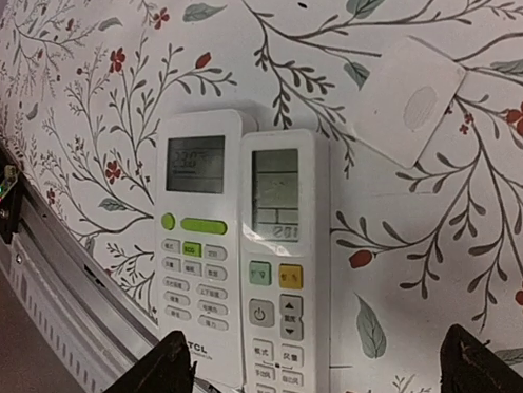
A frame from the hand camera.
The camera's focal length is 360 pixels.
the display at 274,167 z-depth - 14.7 centimeters
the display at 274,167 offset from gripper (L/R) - Left 1.6 centimeters
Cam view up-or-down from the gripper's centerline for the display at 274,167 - Up
